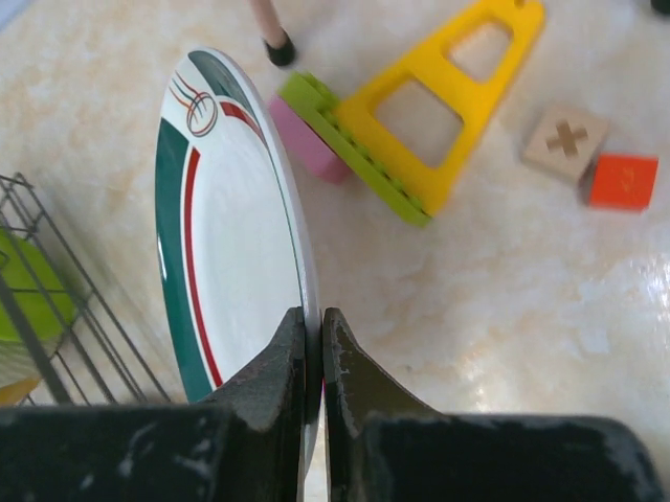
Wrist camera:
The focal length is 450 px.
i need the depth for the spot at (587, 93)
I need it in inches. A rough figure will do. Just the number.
10
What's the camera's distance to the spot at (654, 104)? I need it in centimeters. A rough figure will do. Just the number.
23
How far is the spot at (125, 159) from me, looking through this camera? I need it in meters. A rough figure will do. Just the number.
0.41
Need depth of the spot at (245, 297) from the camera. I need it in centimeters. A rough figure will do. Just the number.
20
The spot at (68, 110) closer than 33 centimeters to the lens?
nope
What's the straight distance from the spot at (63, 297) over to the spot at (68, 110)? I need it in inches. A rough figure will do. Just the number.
8
